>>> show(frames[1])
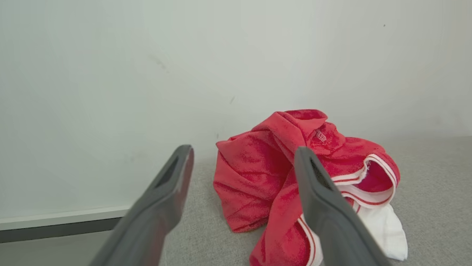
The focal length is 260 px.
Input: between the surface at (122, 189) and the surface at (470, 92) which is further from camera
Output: surface at (470, 92)
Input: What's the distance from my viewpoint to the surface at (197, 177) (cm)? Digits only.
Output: 34.3
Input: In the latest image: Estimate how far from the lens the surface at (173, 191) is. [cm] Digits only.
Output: 8.2
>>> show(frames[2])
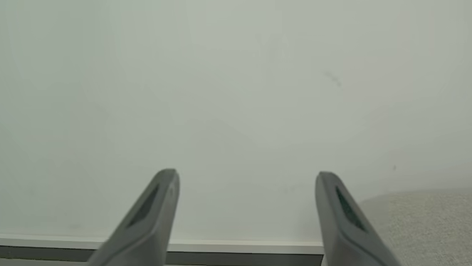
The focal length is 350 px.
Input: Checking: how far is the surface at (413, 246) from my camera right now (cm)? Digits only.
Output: 33.6
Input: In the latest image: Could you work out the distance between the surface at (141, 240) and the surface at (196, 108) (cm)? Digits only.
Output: 58.9
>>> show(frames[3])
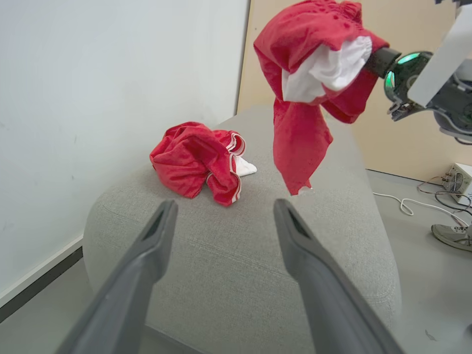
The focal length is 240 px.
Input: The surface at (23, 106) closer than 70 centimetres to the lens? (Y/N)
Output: Y
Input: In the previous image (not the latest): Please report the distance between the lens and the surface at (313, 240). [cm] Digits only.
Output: 75.0
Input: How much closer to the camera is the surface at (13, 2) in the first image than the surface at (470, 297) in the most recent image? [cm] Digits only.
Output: 29.5
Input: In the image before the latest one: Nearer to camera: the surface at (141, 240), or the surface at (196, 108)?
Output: surface at (141, 240)
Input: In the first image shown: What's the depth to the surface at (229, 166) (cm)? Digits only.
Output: 25.8
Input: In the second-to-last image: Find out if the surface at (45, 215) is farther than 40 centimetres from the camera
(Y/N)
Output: Y
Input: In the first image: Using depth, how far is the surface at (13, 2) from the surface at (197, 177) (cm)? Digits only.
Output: 42.6
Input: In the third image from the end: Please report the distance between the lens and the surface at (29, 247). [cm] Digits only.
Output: 60.3
